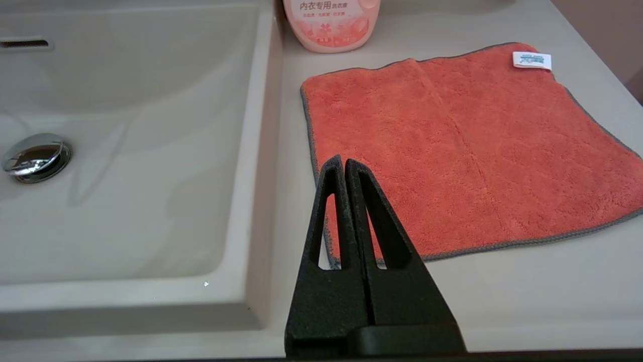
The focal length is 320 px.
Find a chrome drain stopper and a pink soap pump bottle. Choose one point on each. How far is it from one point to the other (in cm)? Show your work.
Chrome drain stopper: at (35, 157), depth ≈ 36.3 cm
Pink soap pump bottle: at (331, 22), depth ≈ 33.9 cm
Offset in the image plane ≈ 36.4 cm
Depth offset = 36.3 - 33.9 = 2.4 cm
Straight-line distance = √(offset in the image plane² + depth offset²) = √(36.4² + 2.4²) = 36.5 cm
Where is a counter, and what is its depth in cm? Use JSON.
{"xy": [527, 286], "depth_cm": 23.1}
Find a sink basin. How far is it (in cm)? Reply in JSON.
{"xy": [126, 201], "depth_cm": 32.7}
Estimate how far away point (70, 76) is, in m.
0.398
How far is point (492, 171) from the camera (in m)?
0.279
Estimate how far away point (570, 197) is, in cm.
26.3
